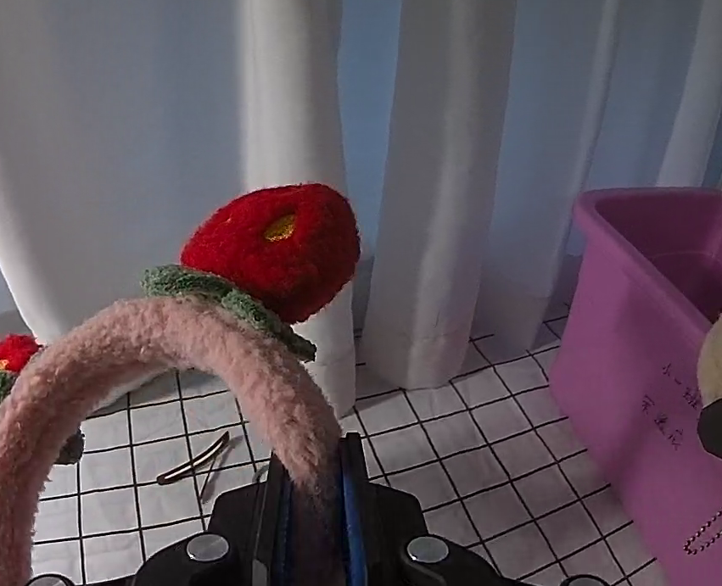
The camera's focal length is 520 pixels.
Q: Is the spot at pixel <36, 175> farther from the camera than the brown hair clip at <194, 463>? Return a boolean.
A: False
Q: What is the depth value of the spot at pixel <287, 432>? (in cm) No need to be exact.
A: Around 11 cm
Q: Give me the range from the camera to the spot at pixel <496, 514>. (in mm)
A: Around 350 mm
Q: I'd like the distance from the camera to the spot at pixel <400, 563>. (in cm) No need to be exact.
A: Around 8 cm
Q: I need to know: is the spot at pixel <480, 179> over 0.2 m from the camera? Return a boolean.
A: True
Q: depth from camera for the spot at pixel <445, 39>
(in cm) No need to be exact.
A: Around 26 cm
